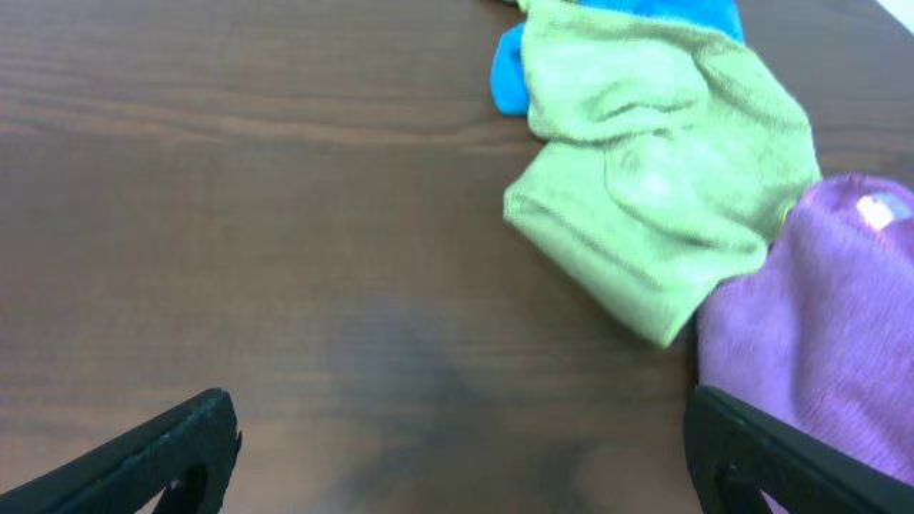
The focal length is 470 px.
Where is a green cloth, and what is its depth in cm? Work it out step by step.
Location: (659, 190)
Edges: (523, 41), (765, 255)
Size in the image = √((765 - 523)² + (255 - 41)²) = 323 px
Physical size ≈ 18.6 cm
Distance = focal length · physical size / size in the image = 470 · 18.6 / 323 = 27.1 cm
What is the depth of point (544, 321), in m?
0.239
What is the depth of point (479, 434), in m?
0.204
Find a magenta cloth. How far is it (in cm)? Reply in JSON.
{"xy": [807, 321], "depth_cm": 18.8}
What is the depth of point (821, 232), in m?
0.202
